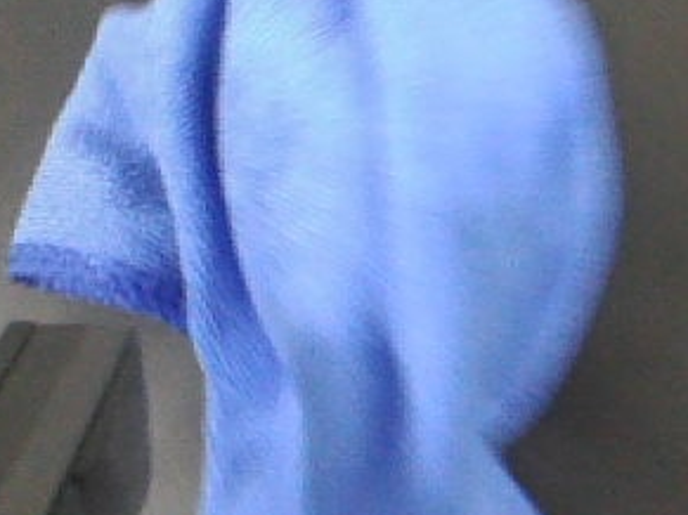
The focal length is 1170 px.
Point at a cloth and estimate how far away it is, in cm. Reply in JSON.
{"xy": [396, 279], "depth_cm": 19.3}
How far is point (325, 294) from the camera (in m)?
0.19
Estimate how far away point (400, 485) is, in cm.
19.7
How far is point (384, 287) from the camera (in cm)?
19.4
